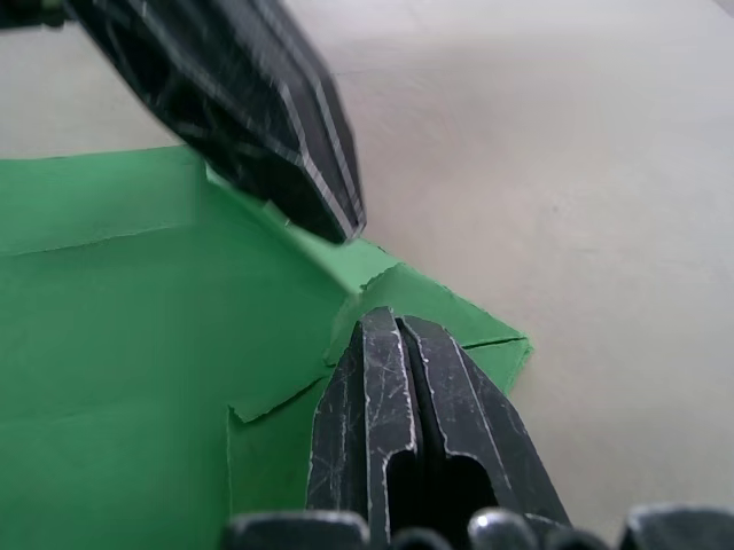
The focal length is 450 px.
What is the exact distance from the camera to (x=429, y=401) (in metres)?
0.065

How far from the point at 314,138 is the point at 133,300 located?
0.061 metres

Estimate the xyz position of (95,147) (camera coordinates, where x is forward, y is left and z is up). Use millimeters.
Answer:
(129, 78, 36)

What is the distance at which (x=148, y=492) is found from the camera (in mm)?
85

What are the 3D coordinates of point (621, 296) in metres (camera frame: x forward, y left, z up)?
(0.125, -0.071, -0.007)

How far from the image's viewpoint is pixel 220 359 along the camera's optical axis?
9.8cm

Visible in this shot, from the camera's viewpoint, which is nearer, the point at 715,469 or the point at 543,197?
the point at 715,469

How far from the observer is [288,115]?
2.90 inches

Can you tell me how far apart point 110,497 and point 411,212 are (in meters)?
0.097

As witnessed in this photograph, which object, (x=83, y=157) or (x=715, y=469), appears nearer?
(x=715, y=469)

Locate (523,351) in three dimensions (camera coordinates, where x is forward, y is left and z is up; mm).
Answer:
(110, -39, -19)

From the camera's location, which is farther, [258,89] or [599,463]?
[599,463]

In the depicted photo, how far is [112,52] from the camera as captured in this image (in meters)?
0.076

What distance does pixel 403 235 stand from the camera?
0.411 ft

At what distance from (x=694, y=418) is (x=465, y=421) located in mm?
82

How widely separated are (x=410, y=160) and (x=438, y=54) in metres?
0.060

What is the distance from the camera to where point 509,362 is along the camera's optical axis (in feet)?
0.349

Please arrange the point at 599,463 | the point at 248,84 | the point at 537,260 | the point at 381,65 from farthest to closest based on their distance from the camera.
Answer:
the point at 381,65
the point at 537,260
the point at 599,463
the point at 248,84

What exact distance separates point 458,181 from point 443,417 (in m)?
0.092

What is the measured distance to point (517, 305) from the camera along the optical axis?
0.119m

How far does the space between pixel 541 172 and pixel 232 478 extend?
125mm

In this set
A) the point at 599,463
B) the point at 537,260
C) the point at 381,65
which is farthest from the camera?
the point at 381,65

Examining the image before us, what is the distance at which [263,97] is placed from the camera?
72mm
